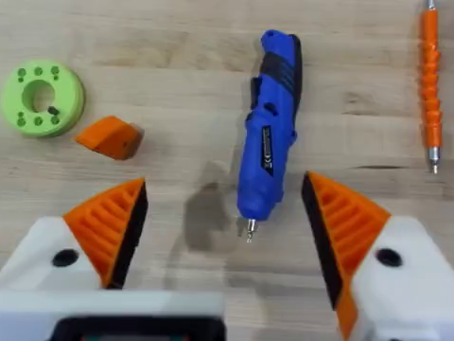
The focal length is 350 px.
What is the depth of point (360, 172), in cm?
38.7
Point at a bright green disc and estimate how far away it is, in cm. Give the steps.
Pixel: (43, 95)
Opposite edges: (1, 98), (84, 98)
Size in the image = 84 - 1 = 83 px
Actual size ≈ 9.2 cm
Depth = focal length · actual size / size in the image = 350 · 9.2 / 83 = 38.8 cm
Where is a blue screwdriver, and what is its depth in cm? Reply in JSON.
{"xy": [270, 142], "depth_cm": 35.0}
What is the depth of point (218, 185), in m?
0.391
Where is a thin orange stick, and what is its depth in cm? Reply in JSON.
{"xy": [429, 85], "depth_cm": 38.3}
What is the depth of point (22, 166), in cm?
40.1
